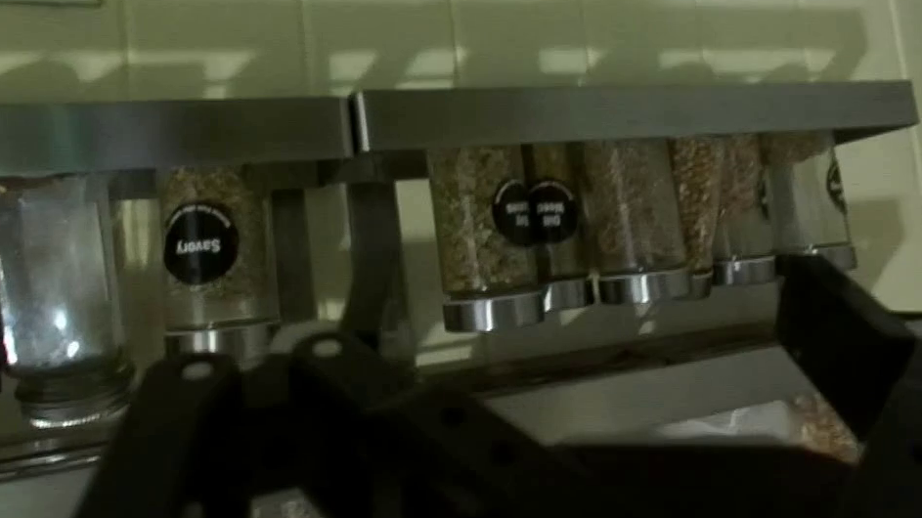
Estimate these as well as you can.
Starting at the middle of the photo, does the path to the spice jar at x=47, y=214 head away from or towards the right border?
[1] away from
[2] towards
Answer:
[1] away from
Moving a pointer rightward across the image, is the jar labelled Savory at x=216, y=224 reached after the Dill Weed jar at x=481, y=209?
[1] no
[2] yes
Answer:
[1] no
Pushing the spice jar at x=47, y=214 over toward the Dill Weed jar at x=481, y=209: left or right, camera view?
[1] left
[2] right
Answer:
[2] right
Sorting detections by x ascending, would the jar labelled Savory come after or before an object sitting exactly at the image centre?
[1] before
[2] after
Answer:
[1] before
